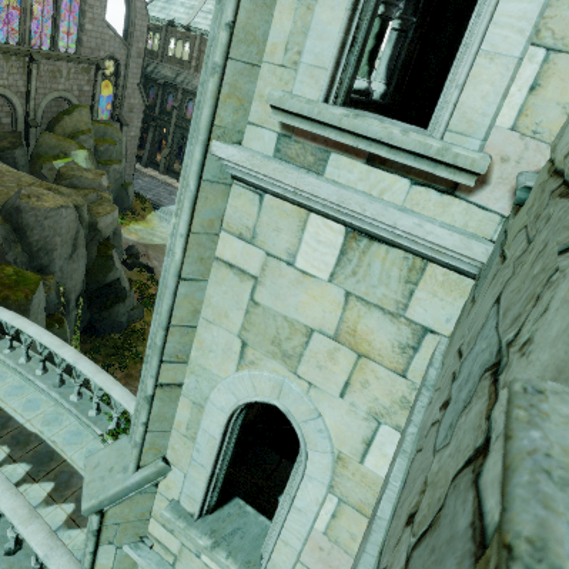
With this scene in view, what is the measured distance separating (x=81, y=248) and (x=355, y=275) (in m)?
19.2

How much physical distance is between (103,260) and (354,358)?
21.1 m

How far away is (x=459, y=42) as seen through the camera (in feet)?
23.7

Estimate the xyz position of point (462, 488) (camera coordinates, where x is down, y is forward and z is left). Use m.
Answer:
(0.33, 0.83, -0.29)

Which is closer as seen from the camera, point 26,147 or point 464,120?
point 464,120

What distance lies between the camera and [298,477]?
165 inches

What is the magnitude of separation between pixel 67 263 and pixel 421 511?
20576 mm

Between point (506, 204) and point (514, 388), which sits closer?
point (514, 388)

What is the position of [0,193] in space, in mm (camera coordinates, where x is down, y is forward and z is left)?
(-4239, 19753, 13040)

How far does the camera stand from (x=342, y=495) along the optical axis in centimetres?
411

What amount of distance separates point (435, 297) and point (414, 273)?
0.70ft

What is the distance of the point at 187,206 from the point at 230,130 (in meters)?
0.70

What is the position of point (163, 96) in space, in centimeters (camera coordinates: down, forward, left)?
(-1932, 4399, 1243)

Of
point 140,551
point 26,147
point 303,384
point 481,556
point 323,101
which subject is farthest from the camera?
point 26,147

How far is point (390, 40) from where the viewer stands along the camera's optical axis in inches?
256

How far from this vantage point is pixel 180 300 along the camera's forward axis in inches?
160

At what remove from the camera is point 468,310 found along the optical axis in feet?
8.37

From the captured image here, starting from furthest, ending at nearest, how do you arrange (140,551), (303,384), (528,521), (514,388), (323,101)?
(140,551)
(303,384)
(323,101)
(514,388)
(528,521)

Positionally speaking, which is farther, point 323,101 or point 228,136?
point 228,136

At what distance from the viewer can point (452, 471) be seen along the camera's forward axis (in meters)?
1.00

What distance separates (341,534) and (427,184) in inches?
122

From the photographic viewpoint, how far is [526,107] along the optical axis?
264cm

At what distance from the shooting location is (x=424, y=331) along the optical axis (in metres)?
3.34
